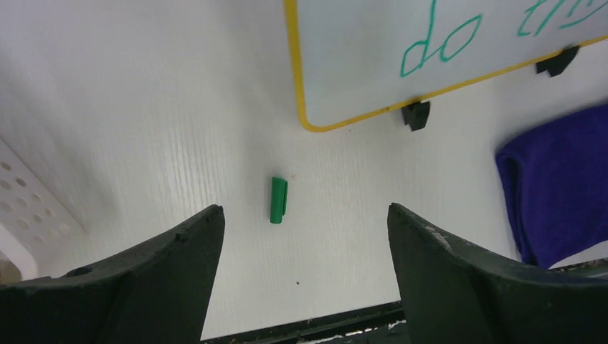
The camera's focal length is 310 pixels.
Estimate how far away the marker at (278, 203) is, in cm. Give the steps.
Real span ≈ 4.1 cm
Edges: (277, 224), (280, 178)
Span in the image = √((280 − 277)² + (224 − 178)²) = 46 px
Distance from the camera = focal length × real span / span in the image = 310 × 4.1 / 46 = 27.6 cm
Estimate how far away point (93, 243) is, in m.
0.259
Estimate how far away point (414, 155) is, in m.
0.298
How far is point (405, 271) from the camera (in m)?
0.122
